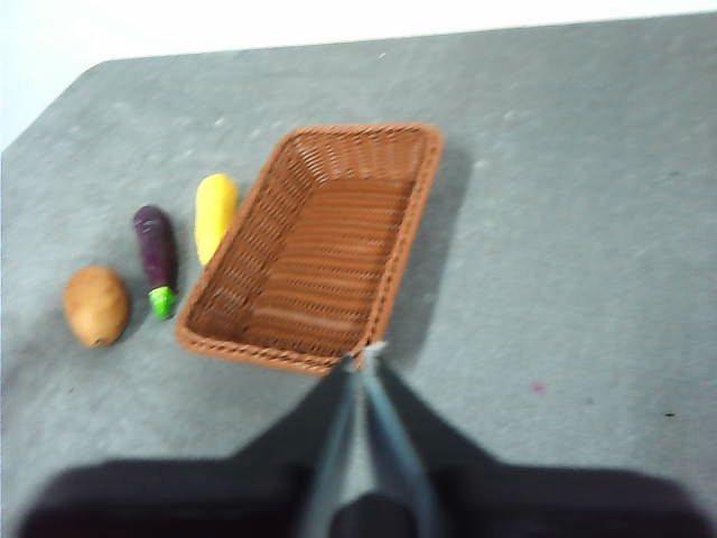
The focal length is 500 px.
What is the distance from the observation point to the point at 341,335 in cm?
46.2

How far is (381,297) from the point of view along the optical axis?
0.409 m

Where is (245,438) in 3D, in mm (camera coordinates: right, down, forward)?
(-104, 147, 433)

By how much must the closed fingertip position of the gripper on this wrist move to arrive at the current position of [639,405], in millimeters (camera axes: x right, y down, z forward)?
(197, 74, 234)

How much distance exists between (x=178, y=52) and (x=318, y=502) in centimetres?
101.4

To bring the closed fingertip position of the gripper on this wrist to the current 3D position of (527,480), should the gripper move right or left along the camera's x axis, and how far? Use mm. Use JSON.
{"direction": "right", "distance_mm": 18}

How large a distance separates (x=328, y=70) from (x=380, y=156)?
0.916 ft

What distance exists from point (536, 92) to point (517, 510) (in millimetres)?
632

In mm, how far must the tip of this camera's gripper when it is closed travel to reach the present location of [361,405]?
41

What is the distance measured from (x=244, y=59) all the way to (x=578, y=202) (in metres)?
0.616

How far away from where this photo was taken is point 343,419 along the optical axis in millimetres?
95

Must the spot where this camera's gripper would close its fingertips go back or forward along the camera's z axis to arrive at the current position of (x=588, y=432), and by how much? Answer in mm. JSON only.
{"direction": "forward", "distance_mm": 232}

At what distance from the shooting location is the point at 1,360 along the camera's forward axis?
565 mm

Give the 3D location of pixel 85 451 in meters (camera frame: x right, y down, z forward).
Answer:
(-0.259, 0.169, 0.466)

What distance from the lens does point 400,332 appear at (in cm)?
45.5

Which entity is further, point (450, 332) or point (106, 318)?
point (106, 318)

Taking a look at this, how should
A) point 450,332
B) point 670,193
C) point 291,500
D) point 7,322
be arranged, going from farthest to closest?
1. point 7,322
2. point 670,193
3. point 450,332
4. point 291,500

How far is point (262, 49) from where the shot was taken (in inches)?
33.65

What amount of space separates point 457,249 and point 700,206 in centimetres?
21.7

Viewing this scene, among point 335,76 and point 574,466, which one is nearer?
point 574,466

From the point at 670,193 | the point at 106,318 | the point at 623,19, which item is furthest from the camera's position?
the point at 623,19

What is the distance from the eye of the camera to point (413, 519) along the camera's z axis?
7.8 centimetres

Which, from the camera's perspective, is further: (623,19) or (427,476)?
(623,19)

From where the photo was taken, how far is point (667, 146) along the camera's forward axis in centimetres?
50.6

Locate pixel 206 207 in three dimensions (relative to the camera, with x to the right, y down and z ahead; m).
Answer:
(-0.185, -0.069, 0.583)

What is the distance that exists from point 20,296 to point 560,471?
0.722m

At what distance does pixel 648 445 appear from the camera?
35.1cm
